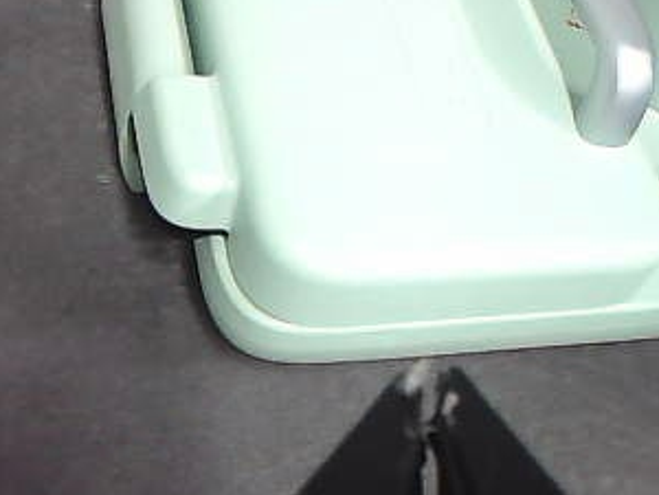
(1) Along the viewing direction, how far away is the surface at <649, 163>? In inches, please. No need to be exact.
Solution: It's 15 inches away.
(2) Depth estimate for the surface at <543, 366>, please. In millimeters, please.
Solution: The surface at <543, 366> sits about 418 millimeters away.
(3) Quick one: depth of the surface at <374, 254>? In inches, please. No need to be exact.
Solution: Approximately 12 inches.
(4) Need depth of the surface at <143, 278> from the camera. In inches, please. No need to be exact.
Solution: Around 15 inches.
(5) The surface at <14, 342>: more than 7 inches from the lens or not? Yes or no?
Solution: yes
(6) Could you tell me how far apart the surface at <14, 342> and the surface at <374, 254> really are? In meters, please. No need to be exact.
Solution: Looks like 0.13 meters.
